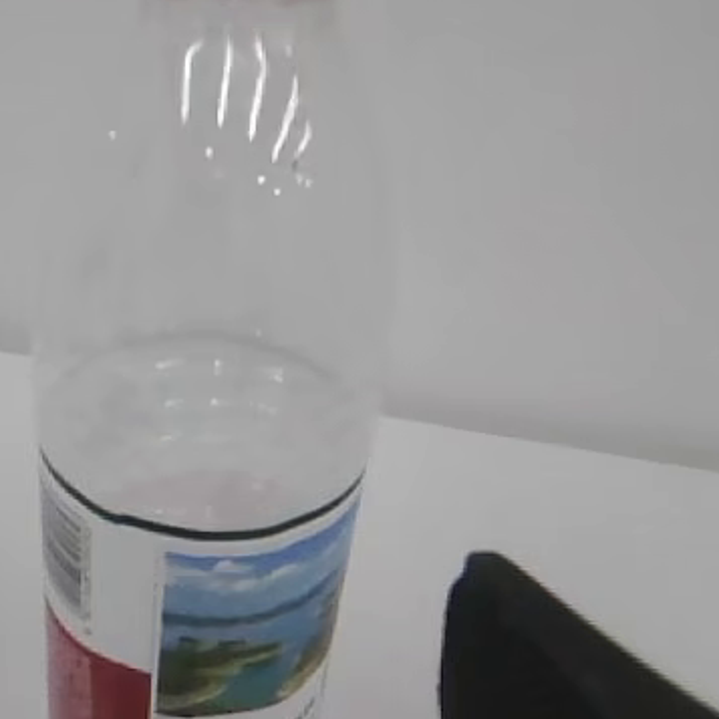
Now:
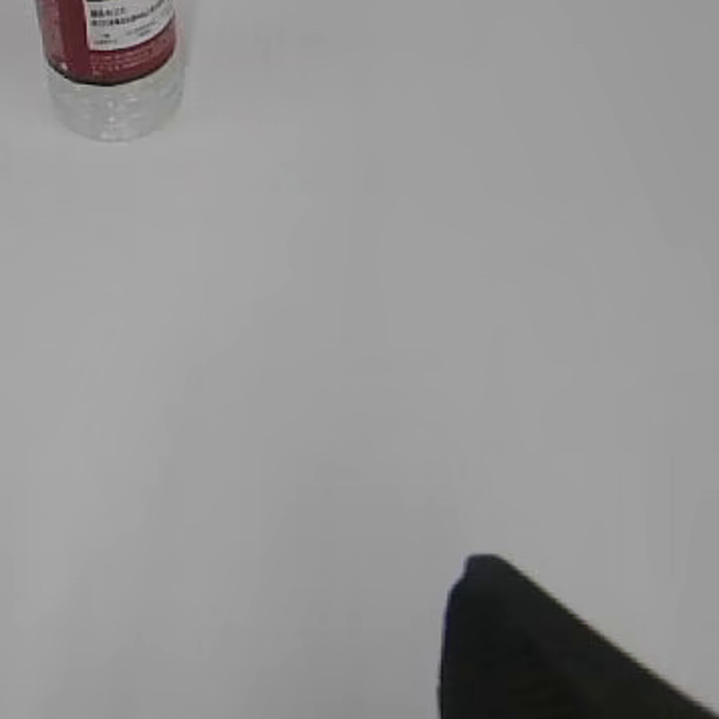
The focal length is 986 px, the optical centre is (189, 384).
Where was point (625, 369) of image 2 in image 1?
out of view
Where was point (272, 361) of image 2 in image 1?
out of view
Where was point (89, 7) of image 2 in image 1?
out of view
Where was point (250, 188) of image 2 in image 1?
out of view
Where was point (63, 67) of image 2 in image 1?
out of view
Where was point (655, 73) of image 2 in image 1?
out of view
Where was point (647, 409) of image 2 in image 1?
out of view
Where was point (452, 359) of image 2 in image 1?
out of view
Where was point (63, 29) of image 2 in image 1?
out of view
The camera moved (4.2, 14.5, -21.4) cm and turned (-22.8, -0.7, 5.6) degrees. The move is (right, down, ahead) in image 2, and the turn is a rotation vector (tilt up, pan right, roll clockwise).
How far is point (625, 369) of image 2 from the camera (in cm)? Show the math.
In image 1: out of view, so can't triangulate
Depth by eye ≈ 39.7 cm
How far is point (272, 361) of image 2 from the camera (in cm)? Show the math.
In image 1: out of view, so can't triangulate
Depth by eye ≈ 40.3 cm
